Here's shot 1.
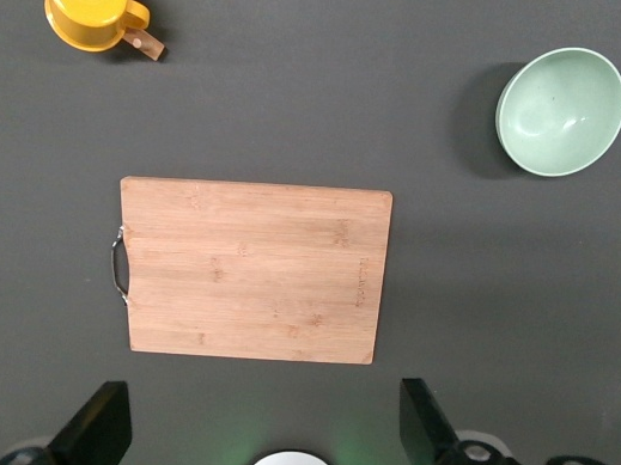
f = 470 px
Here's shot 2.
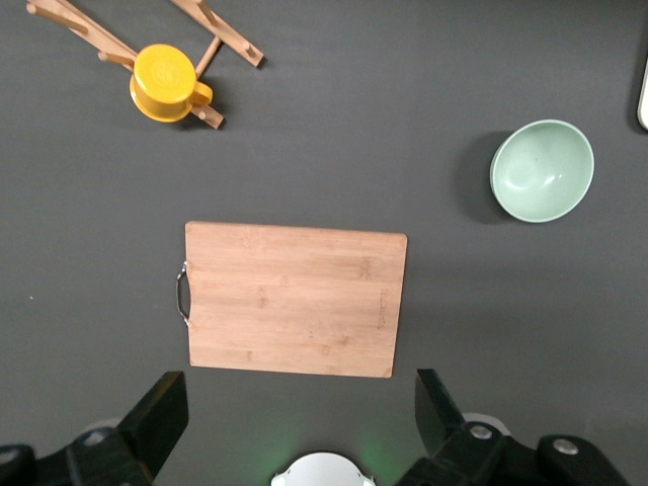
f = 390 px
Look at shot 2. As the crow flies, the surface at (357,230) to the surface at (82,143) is 0.424m.
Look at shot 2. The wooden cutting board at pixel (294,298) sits 0.611m from the camera.
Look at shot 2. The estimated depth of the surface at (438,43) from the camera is 0.532m.
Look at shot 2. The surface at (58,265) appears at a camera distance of 0.613m.
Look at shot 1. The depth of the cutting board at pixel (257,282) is 0.599m.
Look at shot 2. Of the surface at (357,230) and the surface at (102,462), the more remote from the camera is the surface at (357,230).
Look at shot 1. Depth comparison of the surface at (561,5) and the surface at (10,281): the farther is the surface at (10,281).
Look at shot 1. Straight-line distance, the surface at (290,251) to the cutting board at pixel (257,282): 0.060m.
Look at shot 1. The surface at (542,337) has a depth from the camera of 0.643m.
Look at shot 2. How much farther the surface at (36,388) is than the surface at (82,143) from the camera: 0.099m.
